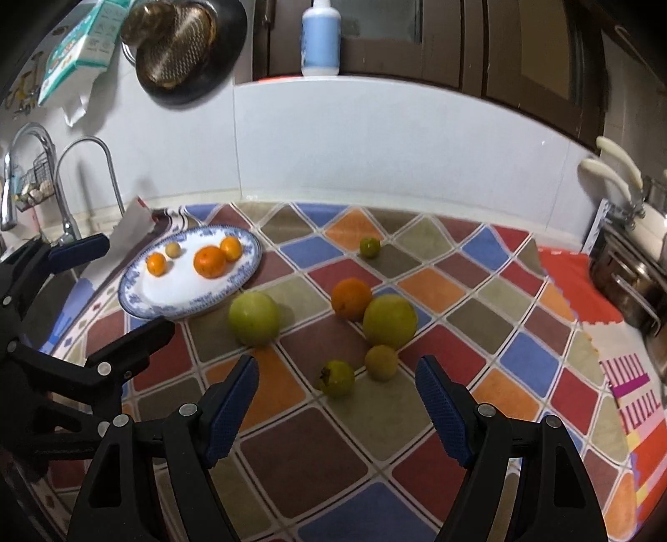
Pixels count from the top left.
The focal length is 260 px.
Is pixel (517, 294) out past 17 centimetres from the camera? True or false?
True
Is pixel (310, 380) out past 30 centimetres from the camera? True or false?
False
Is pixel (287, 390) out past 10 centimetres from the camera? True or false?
True
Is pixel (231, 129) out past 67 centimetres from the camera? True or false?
False
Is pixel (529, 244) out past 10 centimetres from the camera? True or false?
True
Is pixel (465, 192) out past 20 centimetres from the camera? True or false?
True
